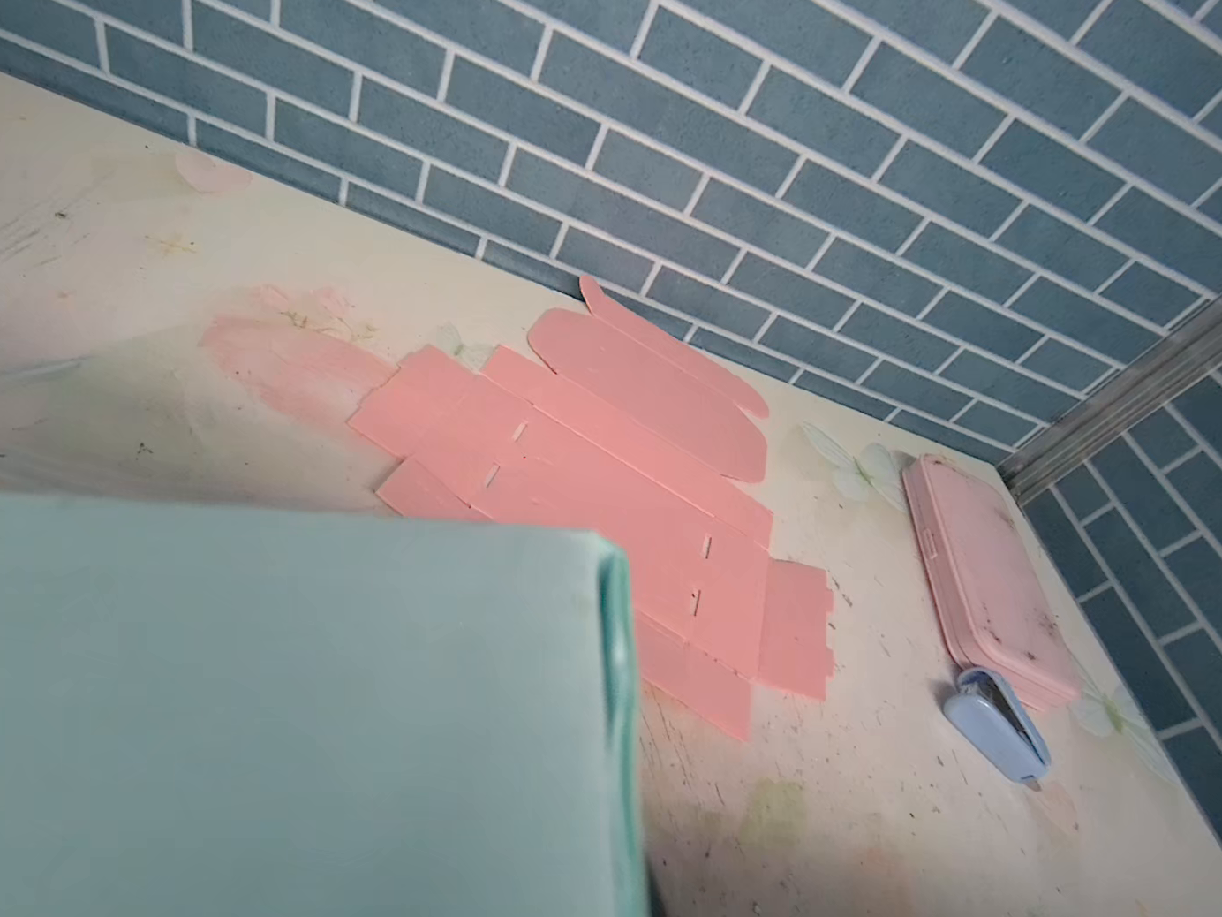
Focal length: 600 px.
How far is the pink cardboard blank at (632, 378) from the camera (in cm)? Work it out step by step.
Actual size: about 21.5 cm
Opposite edges: (538, 320), (764, 461)
Size in the image = sqrt((764 - 538)^2 + (461 - 320)^2) = 266 px
Distance from the camera = focal length * actual size / size in the image = 600 * 21.5 / 266 = 48.5 cm
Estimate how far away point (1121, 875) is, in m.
0.367
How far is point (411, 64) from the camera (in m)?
0.453
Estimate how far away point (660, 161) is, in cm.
48.9
